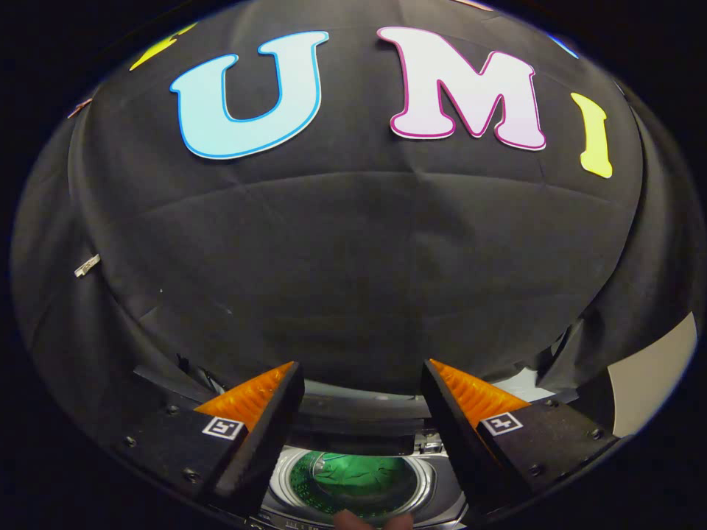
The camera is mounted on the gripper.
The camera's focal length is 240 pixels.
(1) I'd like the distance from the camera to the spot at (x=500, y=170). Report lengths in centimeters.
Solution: Roughly 38.5 cm.
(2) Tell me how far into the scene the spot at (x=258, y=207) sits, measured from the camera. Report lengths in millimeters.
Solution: Roughly 425 mm.
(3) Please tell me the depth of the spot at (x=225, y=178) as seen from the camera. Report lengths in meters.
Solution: Roughly 0.387 m.
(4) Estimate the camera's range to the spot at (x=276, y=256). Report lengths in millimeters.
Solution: Roughly 489 mm.
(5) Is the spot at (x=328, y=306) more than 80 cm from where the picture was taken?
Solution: No.
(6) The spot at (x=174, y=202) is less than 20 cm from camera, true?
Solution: No.
